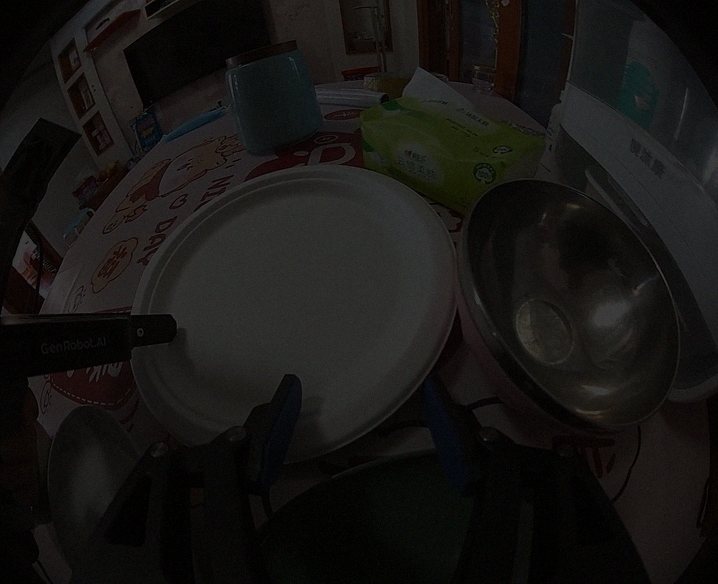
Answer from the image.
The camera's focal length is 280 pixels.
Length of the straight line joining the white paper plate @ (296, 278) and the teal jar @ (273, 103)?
227 mm.
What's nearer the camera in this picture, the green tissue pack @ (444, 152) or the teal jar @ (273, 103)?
The green tissue pack.
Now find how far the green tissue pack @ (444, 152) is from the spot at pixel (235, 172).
240 mm.
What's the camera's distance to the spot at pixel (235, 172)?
270 mm.
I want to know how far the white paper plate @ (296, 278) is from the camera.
170 mm.
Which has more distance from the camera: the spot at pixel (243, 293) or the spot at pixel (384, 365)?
The spot at pixel (243, 293).
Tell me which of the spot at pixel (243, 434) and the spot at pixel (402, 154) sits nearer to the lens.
The spot at pixel (243, 434).
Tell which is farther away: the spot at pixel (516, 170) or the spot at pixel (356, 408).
The spot at pixel (516, 170).
